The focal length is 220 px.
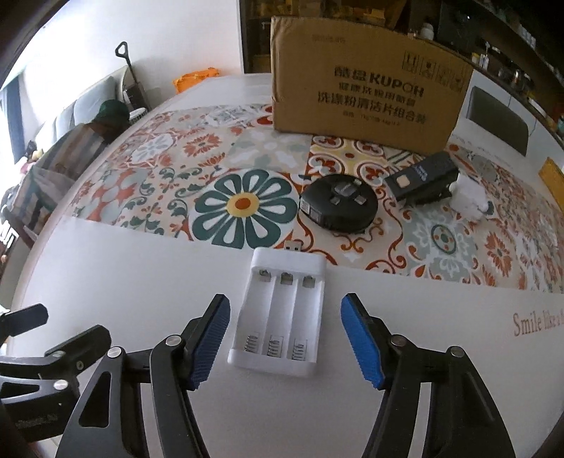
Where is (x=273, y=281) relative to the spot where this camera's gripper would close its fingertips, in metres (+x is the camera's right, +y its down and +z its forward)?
(-0.009, -0.013, 0.003)

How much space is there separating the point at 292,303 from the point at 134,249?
141 millimetres

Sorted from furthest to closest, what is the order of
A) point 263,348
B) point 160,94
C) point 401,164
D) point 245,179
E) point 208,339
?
1. point 160,94
2. point 401,164
3. point 245,179
4. point 263,348
5. point 208,339

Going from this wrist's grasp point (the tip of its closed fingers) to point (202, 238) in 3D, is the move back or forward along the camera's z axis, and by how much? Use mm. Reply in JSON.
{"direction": "forward", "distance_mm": 31}

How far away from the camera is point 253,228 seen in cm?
16.5

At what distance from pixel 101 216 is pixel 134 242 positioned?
8.1cm

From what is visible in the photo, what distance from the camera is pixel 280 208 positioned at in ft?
0.576

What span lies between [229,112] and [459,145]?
421mm

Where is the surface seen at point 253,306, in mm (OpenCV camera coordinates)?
(-19, 38, 123)

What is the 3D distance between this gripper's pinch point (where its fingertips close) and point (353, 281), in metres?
0.047

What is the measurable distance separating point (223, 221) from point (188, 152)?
0.446 ft

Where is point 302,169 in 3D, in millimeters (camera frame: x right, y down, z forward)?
(17, -73, 206)

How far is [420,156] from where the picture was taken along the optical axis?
9.22 inches

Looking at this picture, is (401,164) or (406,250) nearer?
(406,250)

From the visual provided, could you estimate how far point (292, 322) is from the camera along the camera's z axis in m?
0.118

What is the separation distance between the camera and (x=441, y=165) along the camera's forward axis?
0.143 metres

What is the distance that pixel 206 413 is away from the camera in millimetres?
91

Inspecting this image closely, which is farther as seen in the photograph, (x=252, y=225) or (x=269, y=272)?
(x=252, y=225)

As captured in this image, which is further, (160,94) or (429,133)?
(160,94)

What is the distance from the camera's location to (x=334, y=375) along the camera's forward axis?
0.106 metres

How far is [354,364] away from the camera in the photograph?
4.27 inches

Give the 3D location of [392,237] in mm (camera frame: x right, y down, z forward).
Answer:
(85, -4, 159)

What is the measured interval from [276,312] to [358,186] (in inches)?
4.27

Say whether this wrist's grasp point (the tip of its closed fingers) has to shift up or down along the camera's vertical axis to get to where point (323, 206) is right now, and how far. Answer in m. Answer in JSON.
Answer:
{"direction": "up", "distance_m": 0.062}

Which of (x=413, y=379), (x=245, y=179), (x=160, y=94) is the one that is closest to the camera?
(x=413, y=379)

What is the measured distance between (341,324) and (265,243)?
7.7 centimetres

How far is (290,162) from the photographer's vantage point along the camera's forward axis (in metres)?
0.213
